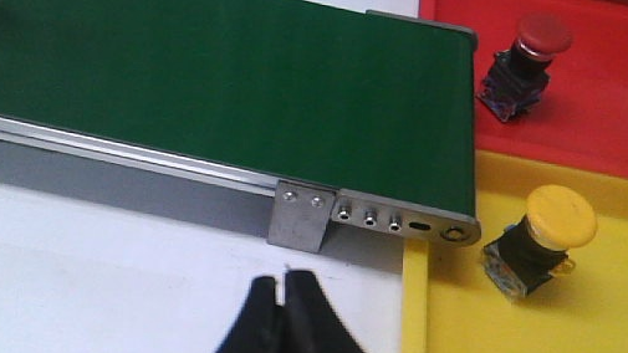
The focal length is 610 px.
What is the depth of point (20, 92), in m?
0.349
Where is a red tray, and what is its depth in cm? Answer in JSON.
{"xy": [607, 116], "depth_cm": 47.9}
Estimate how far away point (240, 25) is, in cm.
40.1
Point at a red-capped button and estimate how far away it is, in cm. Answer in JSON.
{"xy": [544, 32], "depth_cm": 41.5}
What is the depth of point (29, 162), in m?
0.406
